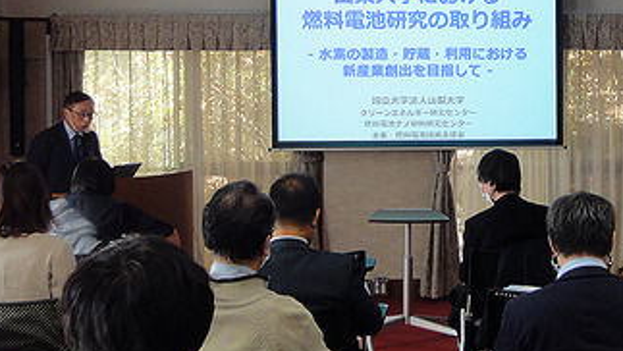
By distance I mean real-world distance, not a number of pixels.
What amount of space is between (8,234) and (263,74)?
3.44 m

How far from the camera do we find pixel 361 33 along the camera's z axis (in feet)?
20.0

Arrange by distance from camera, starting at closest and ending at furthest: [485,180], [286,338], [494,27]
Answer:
[286,338] < [485,180] < [494,27]

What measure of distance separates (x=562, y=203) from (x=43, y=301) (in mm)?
1665

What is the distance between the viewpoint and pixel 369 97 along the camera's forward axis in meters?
6.11

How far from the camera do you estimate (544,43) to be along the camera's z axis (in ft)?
19.7

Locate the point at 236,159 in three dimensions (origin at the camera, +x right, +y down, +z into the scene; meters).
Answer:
(-0.54, -0.12, 6.53)

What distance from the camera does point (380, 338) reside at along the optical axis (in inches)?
215

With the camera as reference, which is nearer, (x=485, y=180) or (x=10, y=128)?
(x=485, y=180)

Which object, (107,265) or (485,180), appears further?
(485,180)

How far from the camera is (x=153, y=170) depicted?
658cm

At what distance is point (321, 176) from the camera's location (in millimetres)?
6514

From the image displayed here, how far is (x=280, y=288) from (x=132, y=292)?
62.3 inches

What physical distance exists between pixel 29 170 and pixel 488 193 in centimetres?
206

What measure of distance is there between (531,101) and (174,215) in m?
2.54

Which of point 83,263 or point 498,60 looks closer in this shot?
point 83,263

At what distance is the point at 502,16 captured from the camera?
6.01 metres

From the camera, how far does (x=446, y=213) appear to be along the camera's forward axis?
6.32 meters

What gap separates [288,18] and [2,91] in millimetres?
2180

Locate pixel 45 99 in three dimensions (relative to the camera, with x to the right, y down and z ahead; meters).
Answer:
(-1.91, -0.55, 6.66)

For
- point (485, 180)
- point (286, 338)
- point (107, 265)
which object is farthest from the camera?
point (485, 180)

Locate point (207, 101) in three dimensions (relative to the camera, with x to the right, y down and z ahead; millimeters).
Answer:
(-747, -542, 6538)

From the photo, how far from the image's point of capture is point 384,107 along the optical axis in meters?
6.12
